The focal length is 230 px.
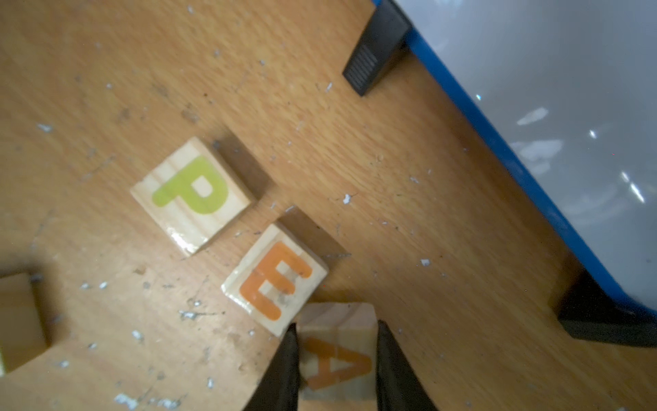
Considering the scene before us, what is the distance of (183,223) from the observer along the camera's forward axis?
0.083m

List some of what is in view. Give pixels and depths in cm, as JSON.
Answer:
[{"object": "block", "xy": [338, 359], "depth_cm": 8.2}]

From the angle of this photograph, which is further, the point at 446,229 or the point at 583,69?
the point at 446,229

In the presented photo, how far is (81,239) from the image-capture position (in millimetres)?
90

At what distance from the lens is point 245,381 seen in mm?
99

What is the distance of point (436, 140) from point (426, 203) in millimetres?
28

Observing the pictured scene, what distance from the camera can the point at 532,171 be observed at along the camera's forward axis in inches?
3.51

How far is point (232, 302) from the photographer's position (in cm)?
9.8

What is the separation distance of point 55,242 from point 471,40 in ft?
0.558

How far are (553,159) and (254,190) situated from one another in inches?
4.61

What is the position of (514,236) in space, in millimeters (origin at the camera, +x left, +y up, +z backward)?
(-93, -15, -114)

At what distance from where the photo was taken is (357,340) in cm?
8.2

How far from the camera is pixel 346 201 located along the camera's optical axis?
0.103 meters

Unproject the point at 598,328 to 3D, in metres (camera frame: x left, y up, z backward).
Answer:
(-0.119, -0.051, -0.101)

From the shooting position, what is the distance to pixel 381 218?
0.345 ft

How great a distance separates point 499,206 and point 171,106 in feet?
0.507

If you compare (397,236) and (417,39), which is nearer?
(417,39)
